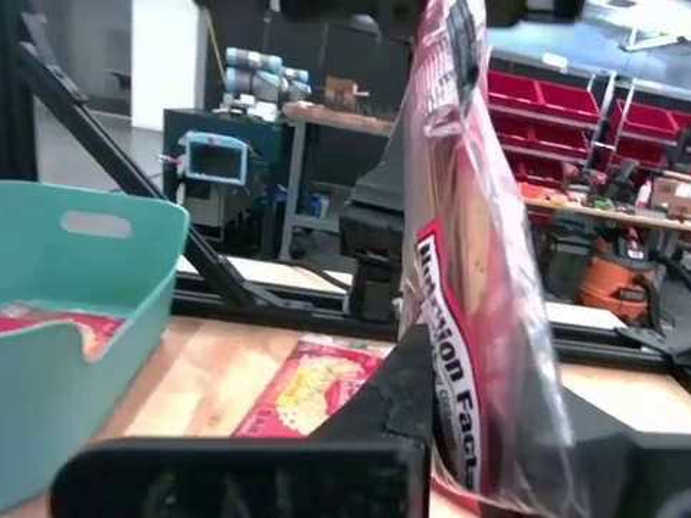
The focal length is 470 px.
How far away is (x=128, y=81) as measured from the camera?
4358 millimetres

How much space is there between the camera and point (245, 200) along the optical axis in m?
2.601

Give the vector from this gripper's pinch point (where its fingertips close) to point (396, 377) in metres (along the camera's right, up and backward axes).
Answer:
(-0.013, 0.000, 0.032)

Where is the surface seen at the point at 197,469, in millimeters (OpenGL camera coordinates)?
(-11, -16, -36)

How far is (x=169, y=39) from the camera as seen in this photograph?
13.348ft

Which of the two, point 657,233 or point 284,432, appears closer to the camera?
point 284,432

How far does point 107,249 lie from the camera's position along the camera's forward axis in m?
0.454

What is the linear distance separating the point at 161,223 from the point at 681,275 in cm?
322.6

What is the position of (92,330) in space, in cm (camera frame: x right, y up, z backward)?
(-21.4, -6.1, -41.9)

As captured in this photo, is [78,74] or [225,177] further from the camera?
[78,74]

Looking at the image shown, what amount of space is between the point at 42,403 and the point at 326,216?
8.475ft

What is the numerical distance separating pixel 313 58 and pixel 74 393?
3442 millimetres

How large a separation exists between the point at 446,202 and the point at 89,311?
464mm

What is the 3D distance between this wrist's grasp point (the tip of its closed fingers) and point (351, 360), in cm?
32.8

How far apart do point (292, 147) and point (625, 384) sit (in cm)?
219.8

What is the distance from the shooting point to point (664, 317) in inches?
111.60

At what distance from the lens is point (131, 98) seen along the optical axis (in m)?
4.301

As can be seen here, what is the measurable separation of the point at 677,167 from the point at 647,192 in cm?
95.5

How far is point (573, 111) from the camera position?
355.5cm

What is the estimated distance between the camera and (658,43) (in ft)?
13.465

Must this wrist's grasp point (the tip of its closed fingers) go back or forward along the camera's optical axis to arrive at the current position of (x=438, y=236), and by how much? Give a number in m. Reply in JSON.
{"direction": "back", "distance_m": 0.019}

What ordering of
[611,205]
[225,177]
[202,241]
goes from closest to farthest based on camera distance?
[202,241] < [225,177] < [611,205]

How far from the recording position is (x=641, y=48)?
4120 mm

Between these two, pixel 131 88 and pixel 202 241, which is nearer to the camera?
pixel 202 241

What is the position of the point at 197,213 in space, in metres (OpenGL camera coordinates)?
(-0.764, 0.237, -2.531)

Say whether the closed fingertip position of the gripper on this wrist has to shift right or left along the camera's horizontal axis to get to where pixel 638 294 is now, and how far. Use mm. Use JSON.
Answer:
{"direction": "right", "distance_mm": 1699}

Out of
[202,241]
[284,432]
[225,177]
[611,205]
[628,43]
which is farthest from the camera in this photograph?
[628,43]
